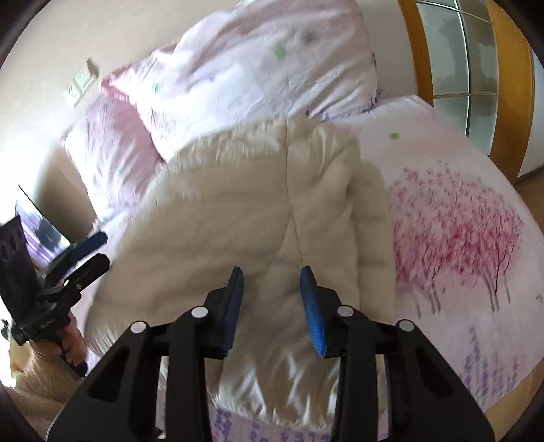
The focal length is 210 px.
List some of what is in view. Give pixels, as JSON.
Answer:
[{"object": "bed", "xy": [452, 221]}, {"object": "wooden-framed glazed door", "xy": [469, 61]}]

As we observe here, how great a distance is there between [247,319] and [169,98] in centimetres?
43.5

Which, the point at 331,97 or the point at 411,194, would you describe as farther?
the point at 331,97

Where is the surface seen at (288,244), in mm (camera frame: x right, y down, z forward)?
(13, 14, 142)

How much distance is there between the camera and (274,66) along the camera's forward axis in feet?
1.018

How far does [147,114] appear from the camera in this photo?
1.225 feet

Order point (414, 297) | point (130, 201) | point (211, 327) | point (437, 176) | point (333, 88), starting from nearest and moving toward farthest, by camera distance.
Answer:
point (211, 327)
point (414, 297)
point (437, 176)
point (333, 88)
point (130, 201)

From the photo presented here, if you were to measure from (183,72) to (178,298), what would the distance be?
15.39 inches

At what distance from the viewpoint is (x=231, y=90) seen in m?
0.338

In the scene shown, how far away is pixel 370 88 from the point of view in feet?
1.110

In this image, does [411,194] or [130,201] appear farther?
[130,201]

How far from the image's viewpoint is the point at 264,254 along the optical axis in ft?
0.470

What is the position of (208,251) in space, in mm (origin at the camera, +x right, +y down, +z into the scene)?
(-46, 21, 153)

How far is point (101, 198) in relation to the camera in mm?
563

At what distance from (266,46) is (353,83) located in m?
0.186

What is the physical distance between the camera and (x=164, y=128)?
0.407 meters

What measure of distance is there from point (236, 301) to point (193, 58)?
0.408 m

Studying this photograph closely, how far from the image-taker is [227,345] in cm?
6.8
